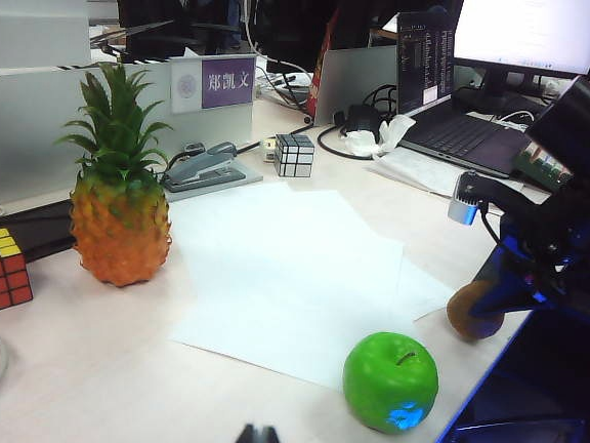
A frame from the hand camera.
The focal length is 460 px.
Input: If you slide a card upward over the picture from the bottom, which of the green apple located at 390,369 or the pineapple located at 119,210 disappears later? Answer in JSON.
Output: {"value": "the pineapple"}
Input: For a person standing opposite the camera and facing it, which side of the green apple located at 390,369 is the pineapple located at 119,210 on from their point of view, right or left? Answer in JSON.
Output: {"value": "right"}
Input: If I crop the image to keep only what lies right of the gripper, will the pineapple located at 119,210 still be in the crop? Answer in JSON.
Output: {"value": "no"}
